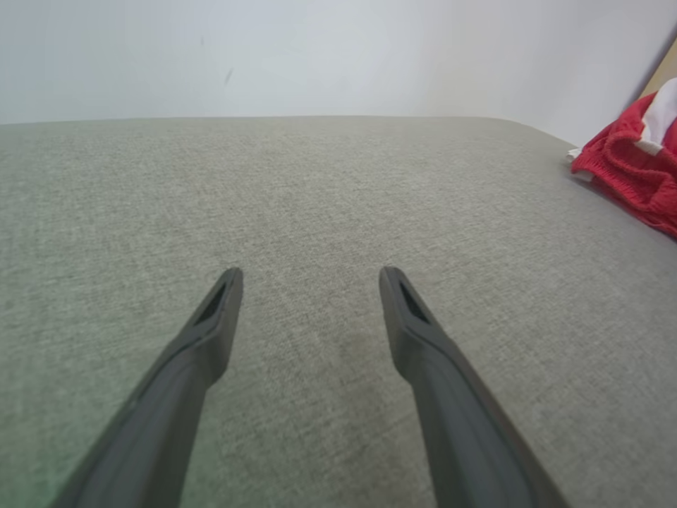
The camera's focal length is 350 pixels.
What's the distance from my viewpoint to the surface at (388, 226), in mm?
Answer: 188 mm
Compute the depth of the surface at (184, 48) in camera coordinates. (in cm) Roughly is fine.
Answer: 38 cm
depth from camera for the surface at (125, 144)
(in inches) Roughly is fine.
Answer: 8 in
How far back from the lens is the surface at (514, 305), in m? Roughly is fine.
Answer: 0.16 m
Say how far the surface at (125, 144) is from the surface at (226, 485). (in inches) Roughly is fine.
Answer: 8 in
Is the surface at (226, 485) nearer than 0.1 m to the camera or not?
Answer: yes
